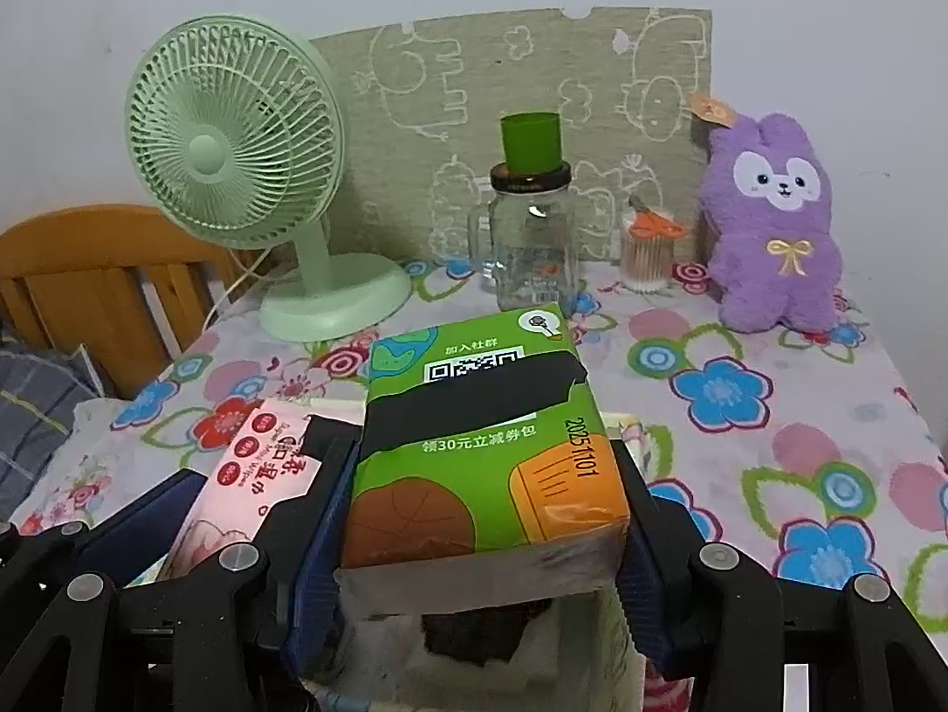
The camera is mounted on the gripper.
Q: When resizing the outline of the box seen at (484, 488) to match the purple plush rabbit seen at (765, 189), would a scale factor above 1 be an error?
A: no
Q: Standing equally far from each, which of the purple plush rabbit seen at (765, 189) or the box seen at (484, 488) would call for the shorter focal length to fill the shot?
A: the purple plush rabbit
